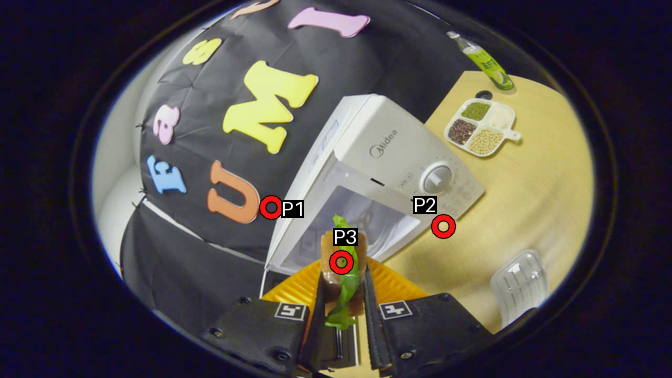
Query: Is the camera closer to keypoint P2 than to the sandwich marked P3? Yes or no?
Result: no
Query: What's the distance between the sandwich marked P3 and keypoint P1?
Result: Around 27.9 in.
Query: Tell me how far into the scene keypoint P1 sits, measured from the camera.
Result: I'd estimate 29.3 in.
